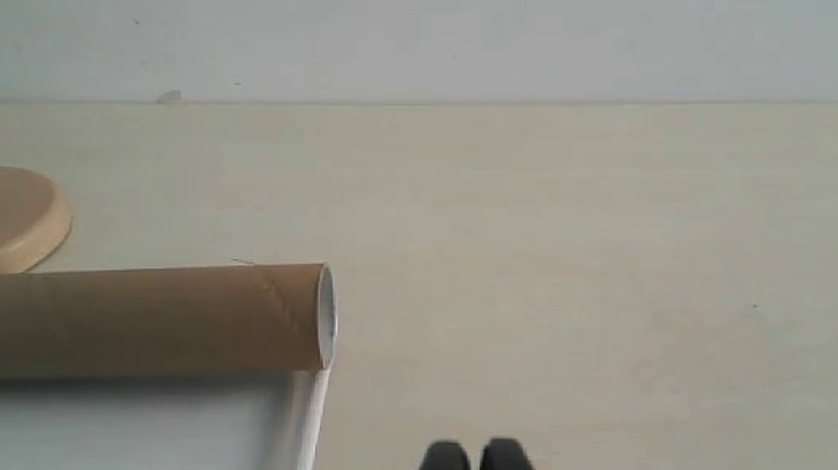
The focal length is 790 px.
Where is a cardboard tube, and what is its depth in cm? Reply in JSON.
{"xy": [205, 320], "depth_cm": 34.4}
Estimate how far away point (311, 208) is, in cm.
52.4
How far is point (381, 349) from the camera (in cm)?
40.9
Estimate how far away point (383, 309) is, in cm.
43.7
